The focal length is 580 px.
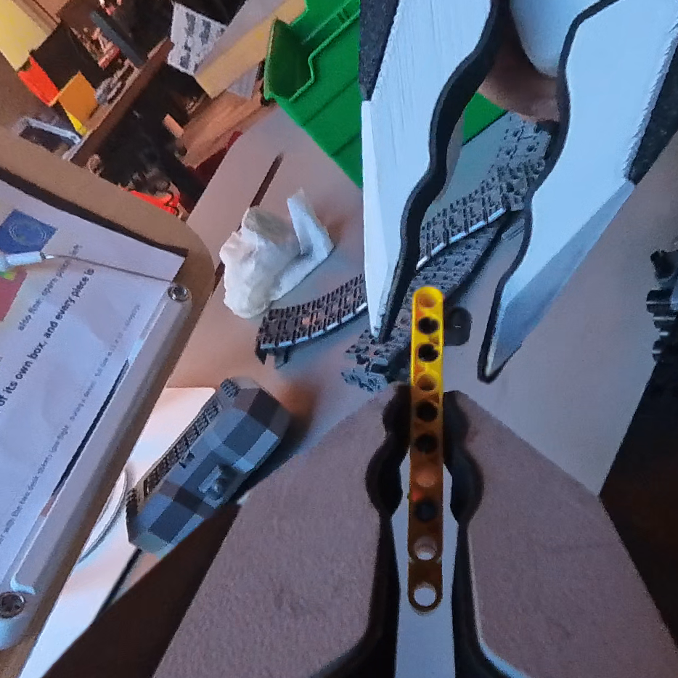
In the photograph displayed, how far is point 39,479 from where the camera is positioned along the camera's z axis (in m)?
0.30

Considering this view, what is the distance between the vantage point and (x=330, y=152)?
1.387 ft

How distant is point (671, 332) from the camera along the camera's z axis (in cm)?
18.0

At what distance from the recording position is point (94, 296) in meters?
0.37

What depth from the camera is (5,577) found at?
263mm

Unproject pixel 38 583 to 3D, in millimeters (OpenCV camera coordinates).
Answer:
(-128, 110, 263)

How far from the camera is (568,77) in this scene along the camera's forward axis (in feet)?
0.51

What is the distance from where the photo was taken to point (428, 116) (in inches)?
6.63

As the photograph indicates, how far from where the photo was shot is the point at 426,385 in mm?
138

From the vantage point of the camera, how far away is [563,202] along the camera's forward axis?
0.15 m
